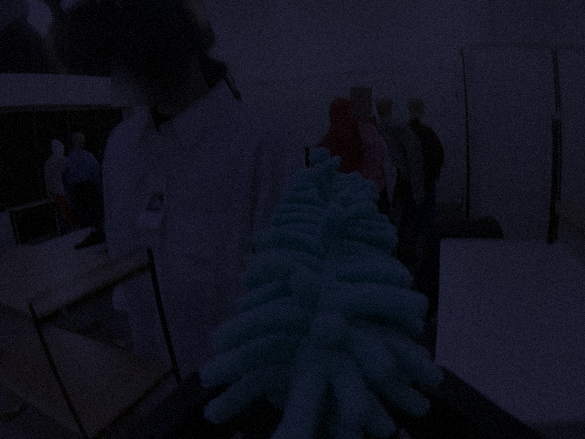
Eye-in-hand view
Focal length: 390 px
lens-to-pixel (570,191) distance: 2.94 m
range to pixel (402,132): 3.03 m
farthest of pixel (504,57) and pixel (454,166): pixel (454,166)
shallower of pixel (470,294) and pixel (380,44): pixel (470,294)
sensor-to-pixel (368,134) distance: 2.34 m
